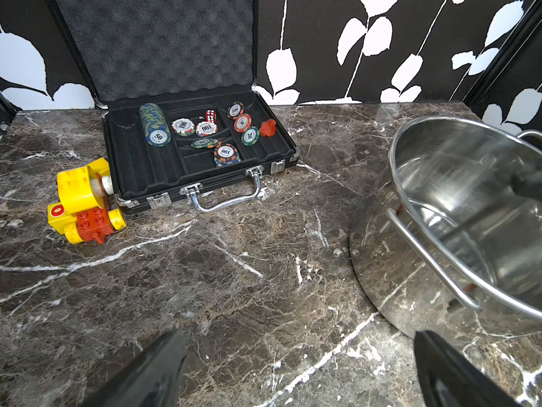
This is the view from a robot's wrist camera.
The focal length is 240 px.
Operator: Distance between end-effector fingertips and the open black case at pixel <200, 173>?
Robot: 32.2 cm
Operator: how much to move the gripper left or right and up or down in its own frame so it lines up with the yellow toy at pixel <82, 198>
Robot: left by 26.1 cm, down by 3.4 cm
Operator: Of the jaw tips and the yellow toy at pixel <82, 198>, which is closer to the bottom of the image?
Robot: the jaw tips
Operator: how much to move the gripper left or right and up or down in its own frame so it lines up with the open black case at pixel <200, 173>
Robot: left by 14.9 cm, down by 3.4 cm
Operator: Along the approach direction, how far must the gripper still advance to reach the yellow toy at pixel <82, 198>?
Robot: 19.9 cm
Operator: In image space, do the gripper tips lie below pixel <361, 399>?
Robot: no
